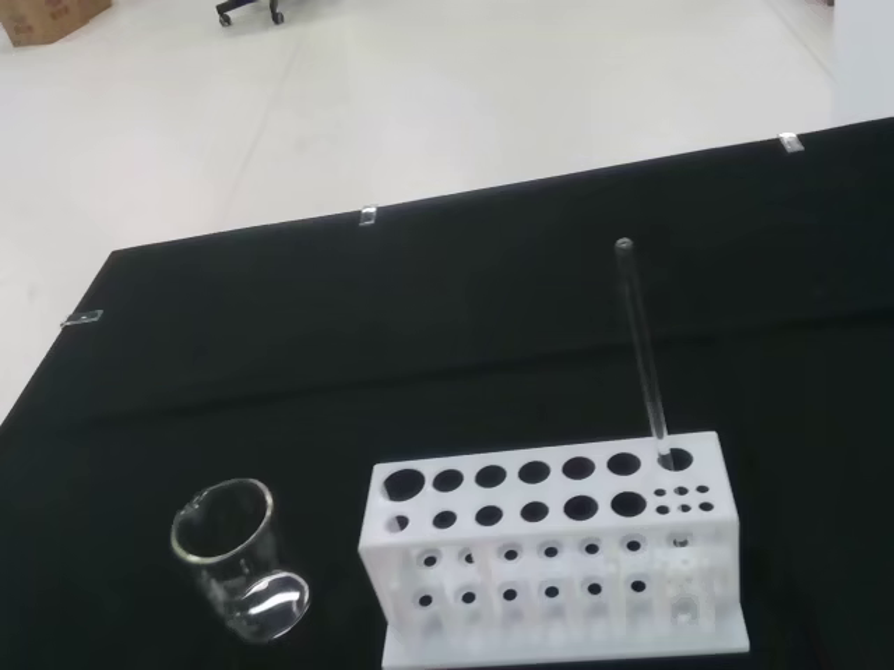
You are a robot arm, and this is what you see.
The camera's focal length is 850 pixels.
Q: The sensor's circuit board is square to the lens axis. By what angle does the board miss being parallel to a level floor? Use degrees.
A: 53 deg.
